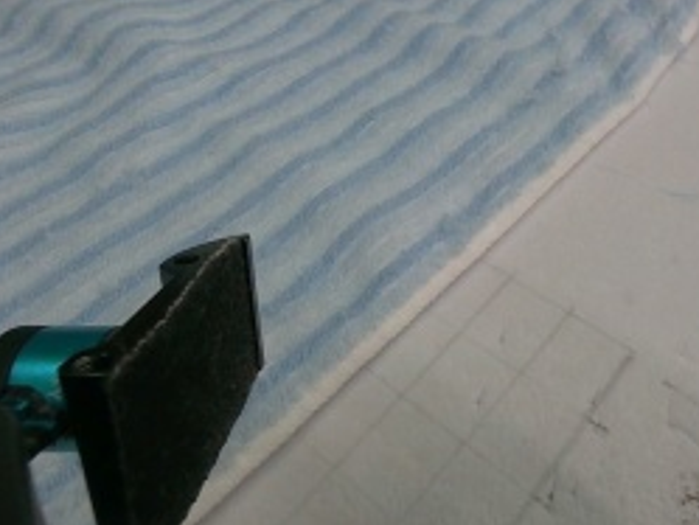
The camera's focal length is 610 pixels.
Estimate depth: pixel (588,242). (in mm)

178 mm

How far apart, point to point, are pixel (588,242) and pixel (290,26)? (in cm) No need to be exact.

16 cm

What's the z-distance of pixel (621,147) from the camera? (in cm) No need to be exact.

20 cm

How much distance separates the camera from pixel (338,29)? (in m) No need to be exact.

0.26 m

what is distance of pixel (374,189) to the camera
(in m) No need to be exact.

0.20 m

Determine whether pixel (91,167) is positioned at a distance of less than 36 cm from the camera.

yes

